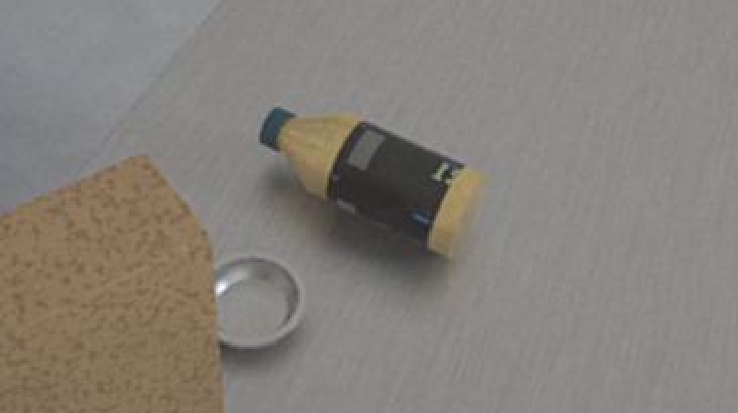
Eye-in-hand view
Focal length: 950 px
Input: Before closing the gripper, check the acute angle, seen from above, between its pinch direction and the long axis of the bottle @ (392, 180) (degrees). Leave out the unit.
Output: 26
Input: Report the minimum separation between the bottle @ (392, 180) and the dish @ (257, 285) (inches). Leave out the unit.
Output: 2.2
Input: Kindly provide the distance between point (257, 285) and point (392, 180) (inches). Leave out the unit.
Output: 4.4
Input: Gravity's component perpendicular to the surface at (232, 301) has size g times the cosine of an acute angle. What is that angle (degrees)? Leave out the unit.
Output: 0
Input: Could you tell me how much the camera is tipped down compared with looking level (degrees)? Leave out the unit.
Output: 51
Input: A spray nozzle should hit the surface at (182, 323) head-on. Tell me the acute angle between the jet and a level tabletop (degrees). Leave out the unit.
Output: 0
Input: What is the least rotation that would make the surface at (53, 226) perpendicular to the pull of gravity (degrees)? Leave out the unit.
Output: 0
